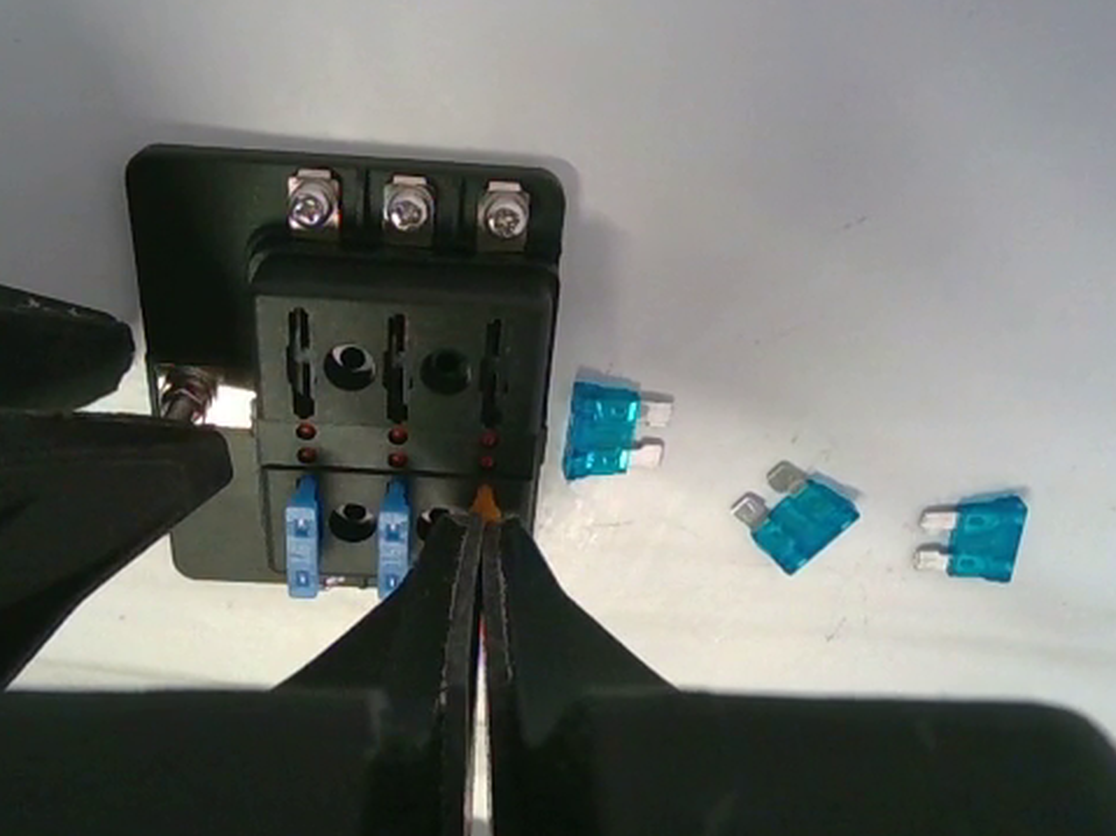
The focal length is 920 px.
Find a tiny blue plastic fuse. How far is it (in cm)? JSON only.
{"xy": [301, 511], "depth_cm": 14.6}
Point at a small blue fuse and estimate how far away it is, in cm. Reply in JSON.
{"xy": [602, 443], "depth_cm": 16.9}
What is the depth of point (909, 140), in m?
0.14
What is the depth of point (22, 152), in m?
0.14
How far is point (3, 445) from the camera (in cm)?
10.9
